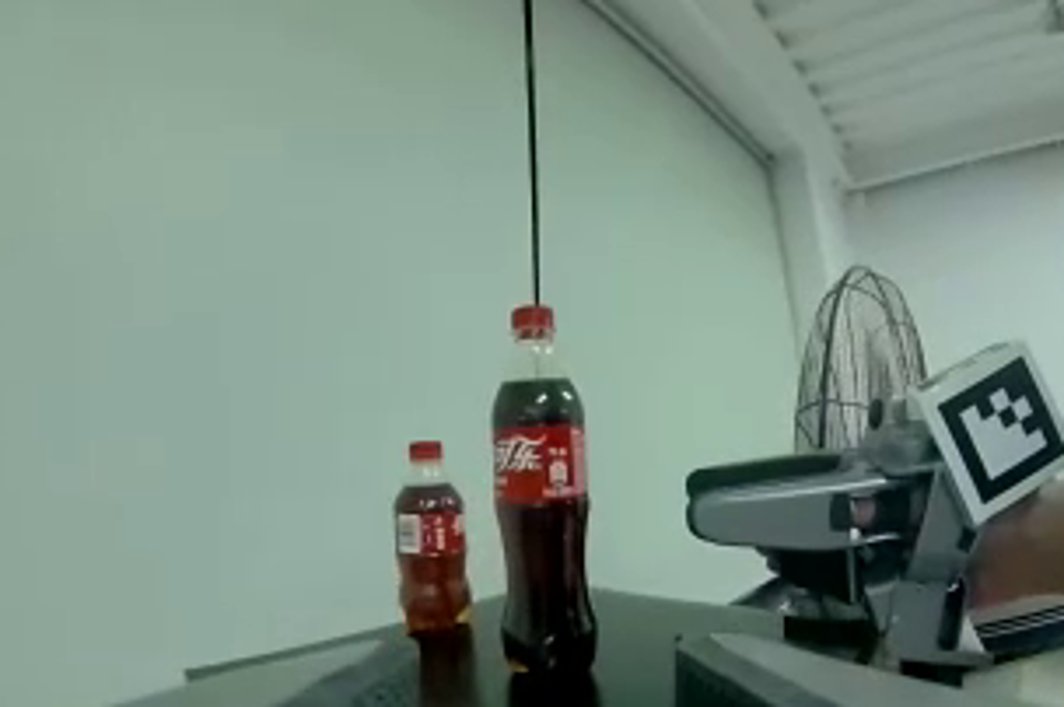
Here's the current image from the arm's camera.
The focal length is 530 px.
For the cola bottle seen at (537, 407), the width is 5.5 cm.
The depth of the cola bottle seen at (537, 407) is 32.0 cm.
